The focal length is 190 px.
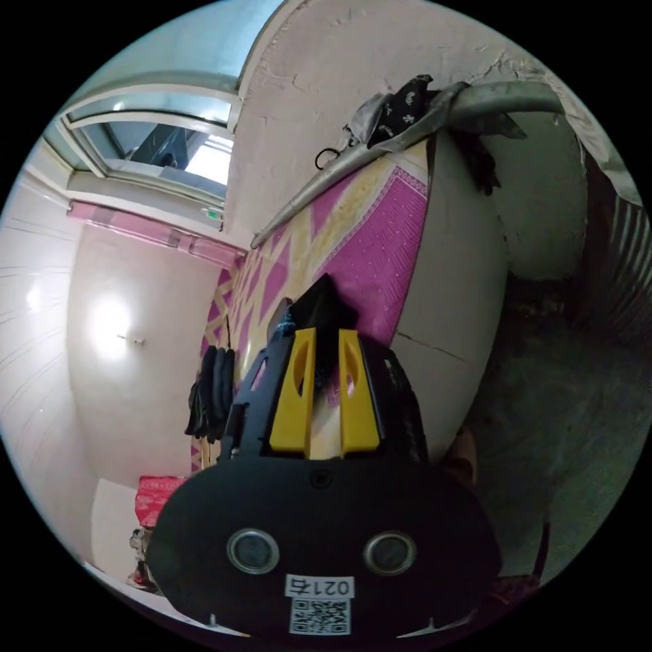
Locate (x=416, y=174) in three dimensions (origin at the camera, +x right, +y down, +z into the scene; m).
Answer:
(0.111, -0.195, 0.178)

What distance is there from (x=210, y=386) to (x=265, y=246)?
2.136ft

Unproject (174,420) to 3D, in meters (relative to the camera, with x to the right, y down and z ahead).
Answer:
(-2.039, 1.183, 1.918)

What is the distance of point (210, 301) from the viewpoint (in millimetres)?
1968

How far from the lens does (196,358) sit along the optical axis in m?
1.996

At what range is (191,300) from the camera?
6.076ft

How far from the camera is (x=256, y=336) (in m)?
0.529

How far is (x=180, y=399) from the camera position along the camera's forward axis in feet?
6.384

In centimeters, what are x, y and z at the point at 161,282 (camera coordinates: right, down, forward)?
(-184.4, -53.3, 162.8)

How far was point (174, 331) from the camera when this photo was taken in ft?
5.953

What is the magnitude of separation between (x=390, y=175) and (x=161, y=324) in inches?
98.59

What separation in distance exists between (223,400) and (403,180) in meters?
0.754

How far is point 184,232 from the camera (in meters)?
1.318

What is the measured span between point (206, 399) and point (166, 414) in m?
2.310

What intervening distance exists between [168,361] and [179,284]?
3.017 ft

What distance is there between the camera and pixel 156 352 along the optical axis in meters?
1.733

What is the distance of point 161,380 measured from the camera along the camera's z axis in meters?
1.797
